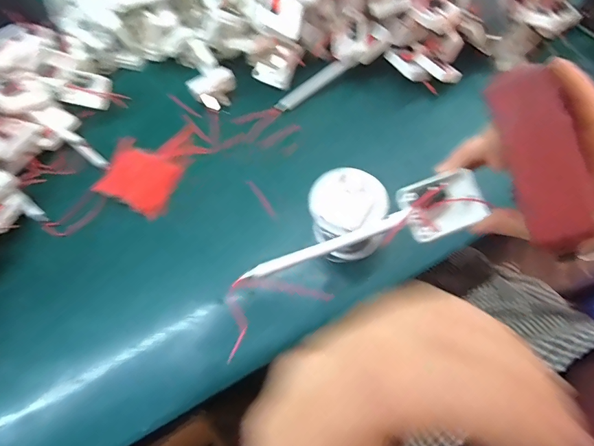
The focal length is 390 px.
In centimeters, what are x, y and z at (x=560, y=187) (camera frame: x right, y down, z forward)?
(11.6, -1.5, 16.1)

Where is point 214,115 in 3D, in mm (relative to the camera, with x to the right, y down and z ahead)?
(-98, -131, 480)

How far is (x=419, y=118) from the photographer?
0.476m

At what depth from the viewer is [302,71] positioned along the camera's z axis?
18.78 inches

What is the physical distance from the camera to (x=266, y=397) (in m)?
0.110

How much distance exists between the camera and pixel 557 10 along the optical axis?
1.523 ft

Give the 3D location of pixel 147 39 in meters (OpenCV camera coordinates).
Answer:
(-0.184, -0.228, 0.495)

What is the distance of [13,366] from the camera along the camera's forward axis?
40.8 centimetres

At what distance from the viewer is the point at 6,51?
483 millimetres

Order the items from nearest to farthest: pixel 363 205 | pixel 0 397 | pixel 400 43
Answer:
pixel 363 205 → pixel 0 397 → pixel 400 43

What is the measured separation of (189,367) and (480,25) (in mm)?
474

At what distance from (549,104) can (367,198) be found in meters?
0.193

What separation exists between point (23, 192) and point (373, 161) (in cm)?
39.8

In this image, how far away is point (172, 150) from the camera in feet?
1.503

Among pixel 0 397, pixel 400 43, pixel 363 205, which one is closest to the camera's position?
pixel 363 205

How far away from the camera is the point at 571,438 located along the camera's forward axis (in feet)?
0.285

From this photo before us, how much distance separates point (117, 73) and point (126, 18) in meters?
0.070

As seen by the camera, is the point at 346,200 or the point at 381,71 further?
the point at 381,71

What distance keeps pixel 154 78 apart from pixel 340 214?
352mm

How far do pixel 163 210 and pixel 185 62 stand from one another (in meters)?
0.200

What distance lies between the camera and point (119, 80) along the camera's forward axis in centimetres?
52.2

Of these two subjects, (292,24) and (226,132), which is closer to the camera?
(292,24)

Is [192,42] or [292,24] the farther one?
[192,42]
